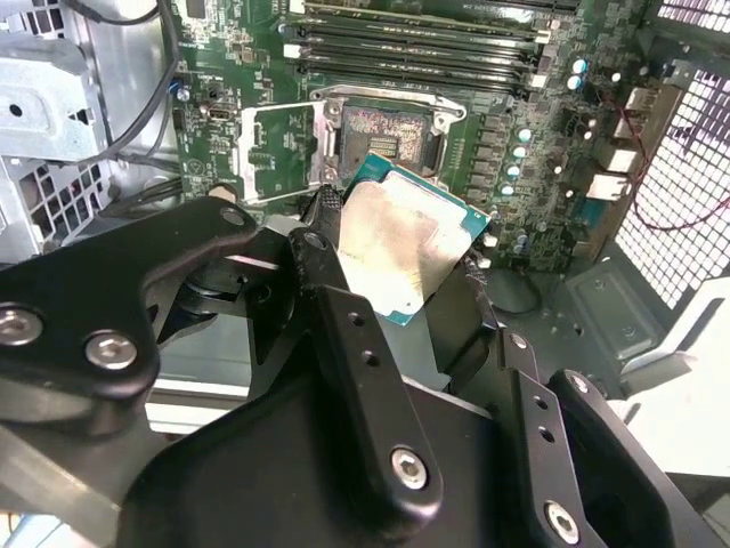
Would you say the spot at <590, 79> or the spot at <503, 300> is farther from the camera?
The spot at <503, 300>
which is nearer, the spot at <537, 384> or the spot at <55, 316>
The spot at <55, 316>
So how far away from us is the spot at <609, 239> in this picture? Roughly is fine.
Approximately 12 inches
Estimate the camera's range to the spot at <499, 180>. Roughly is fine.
Approximately 13 inches
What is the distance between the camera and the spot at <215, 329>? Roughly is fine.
Approximately 11 inches
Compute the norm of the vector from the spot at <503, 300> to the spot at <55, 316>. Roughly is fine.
Approximately 12 inches
